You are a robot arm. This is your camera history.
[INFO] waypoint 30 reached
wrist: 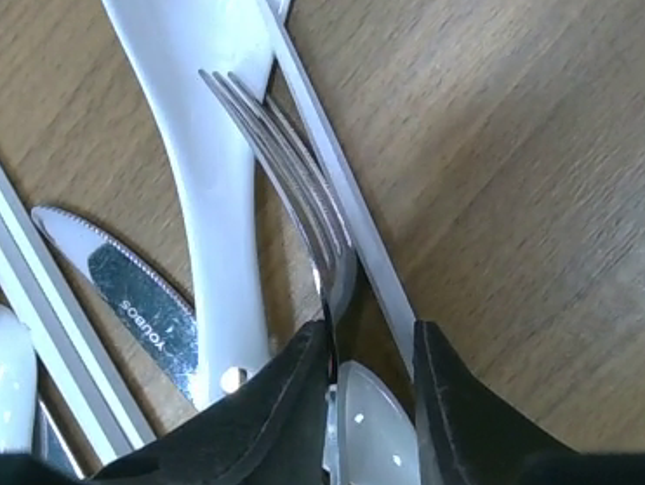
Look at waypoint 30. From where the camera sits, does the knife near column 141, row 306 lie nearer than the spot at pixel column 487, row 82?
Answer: no
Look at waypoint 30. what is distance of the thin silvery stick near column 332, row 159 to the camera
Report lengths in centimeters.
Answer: 15.3 centimeters
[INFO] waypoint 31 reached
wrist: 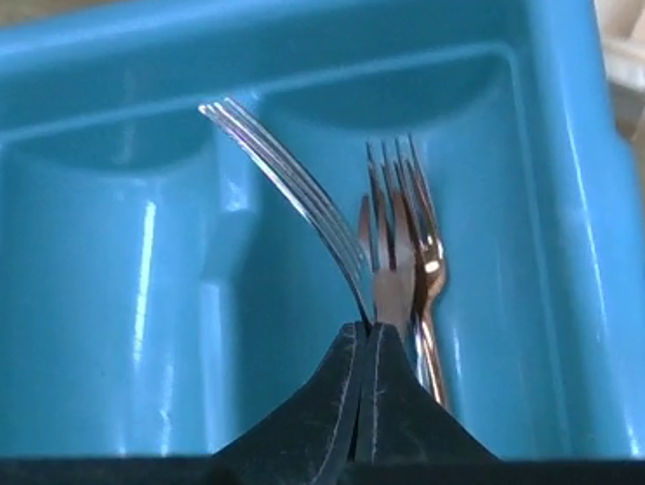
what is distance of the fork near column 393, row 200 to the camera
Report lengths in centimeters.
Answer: 28.6 centimeters
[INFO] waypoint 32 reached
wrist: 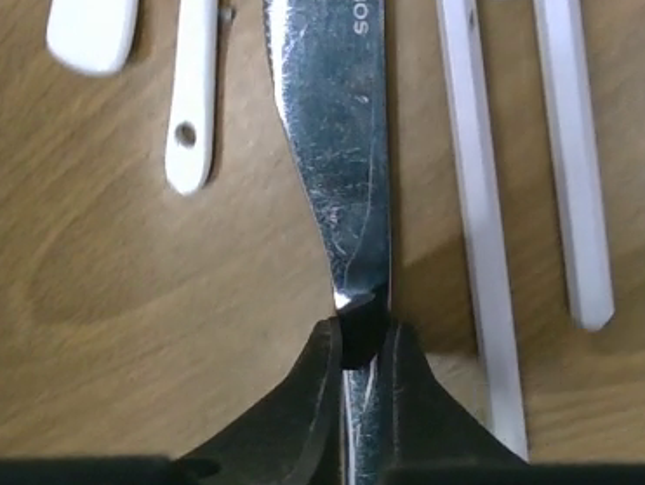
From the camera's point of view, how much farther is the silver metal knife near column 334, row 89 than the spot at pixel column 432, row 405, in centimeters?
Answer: 3.5 centimeters
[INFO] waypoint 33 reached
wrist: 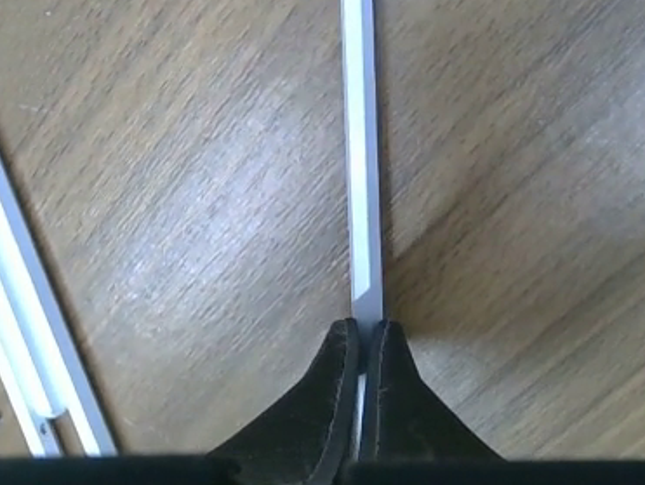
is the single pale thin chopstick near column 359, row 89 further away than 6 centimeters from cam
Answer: yes
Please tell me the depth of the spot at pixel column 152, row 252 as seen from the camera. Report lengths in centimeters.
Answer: 16.0 centimeters
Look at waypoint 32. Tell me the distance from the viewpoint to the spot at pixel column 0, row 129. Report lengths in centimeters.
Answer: 16.3 centimeters
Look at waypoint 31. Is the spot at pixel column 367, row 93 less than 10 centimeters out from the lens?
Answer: no
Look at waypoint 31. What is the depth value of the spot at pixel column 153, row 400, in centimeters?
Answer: 30.5 centimeters
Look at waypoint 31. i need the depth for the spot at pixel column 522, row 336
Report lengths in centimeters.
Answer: 23.9 centimeters
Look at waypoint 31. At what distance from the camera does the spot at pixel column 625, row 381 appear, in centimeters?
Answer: 17.8 centimeters
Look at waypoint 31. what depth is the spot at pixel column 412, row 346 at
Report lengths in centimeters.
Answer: 26.9 centimeters
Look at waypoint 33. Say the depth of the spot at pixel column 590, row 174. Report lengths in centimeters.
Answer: 13.1 centimeters
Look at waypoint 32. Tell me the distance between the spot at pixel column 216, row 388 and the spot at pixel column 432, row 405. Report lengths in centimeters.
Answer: 9.1 centimeters
